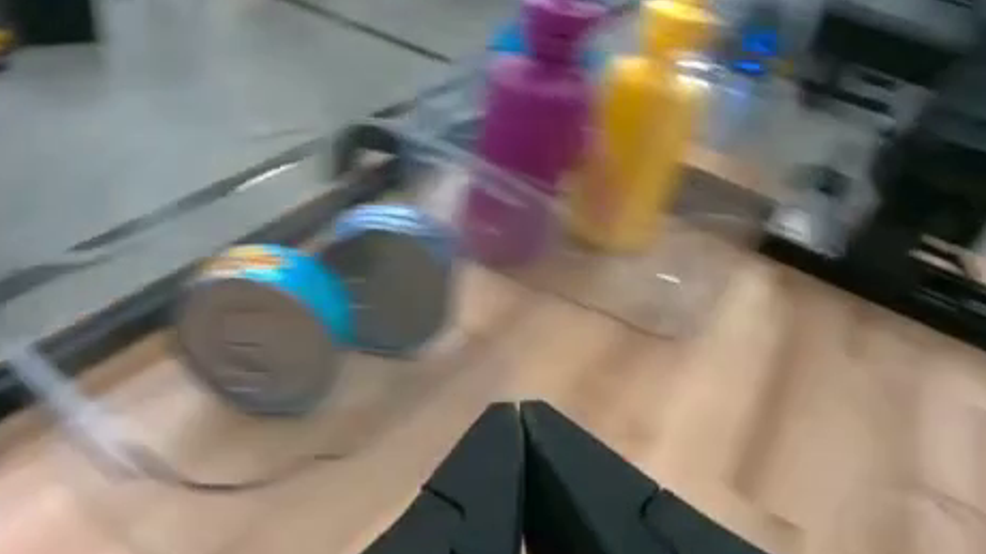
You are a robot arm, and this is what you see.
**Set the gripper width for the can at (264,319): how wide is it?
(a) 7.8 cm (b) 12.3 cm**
a

